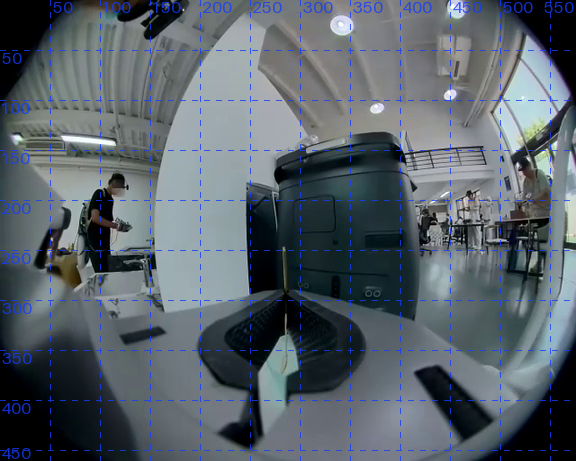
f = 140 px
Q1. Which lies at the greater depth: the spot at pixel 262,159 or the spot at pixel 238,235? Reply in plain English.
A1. The spot at pixel 262,159 sits farther back.

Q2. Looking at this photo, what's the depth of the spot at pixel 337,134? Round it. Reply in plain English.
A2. The spot at pixel 337,134 sits about 450 cm away.

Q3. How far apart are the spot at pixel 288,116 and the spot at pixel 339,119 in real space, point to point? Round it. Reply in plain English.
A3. The distance is about 353 cm.

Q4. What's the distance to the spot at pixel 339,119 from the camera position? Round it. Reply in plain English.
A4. Roughly 429 cm from the viewpoint.

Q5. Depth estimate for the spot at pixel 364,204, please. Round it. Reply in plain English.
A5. It's about 38 cm away.

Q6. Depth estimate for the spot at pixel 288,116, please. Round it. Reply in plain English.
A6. About 219 cm.

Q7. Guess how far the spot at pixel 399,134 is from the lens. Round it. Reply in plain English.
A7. 343 cm.

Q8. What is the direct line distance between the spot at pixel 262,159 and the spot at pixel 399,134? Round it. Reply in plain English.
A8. Just about 513 cm.

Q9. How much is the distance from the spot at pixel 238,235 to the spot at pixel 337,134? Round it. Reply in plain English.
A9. My estimate is 577 cm.

